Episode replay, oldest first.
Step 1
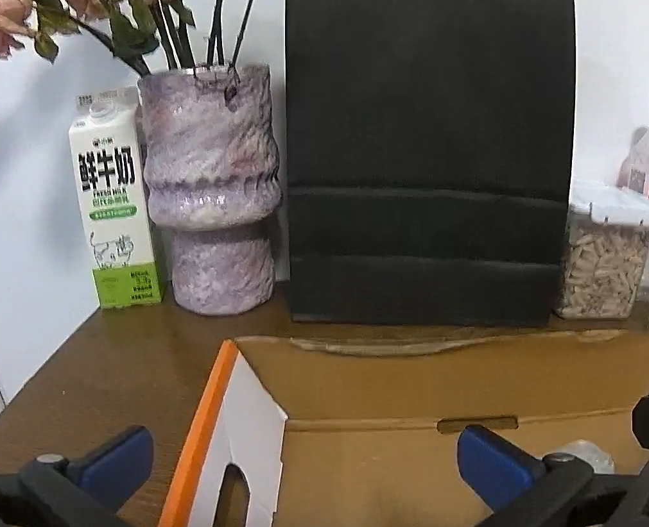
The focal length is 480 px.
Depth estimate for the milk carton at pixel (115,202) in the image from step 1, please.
0.457 meters
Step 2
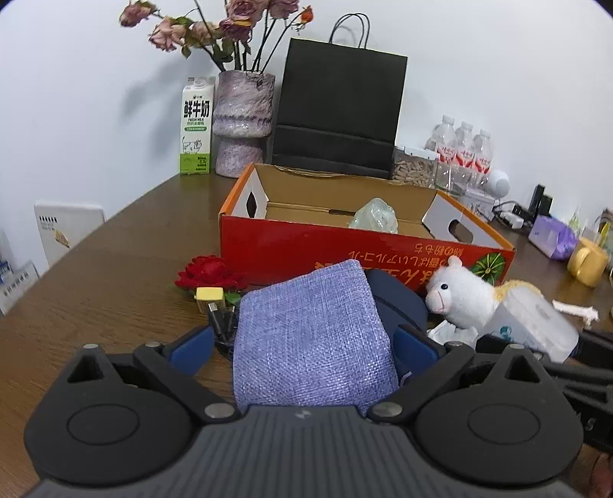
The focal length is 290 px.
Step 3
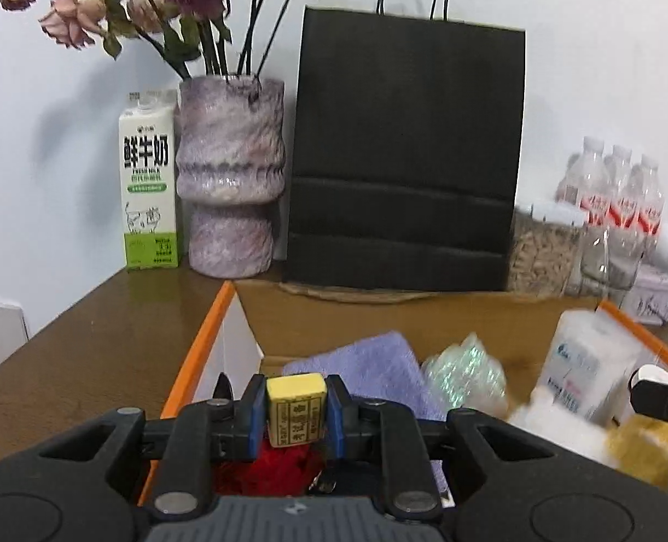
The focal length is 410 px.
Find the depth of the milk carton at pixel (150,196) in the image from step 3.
0.472 meters
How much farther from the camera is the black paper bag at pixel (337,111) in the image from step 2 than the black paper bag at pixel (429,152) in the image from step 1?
0.139 meters
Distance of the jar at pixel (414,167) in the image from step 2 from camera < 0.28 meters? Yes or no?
No
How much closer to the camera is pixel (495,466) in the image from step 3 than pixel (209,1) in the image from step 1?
0.383 meters
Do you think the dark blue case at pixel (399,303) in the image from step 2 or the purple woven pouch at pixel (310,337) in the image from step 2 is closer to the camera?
The purple woven pouch
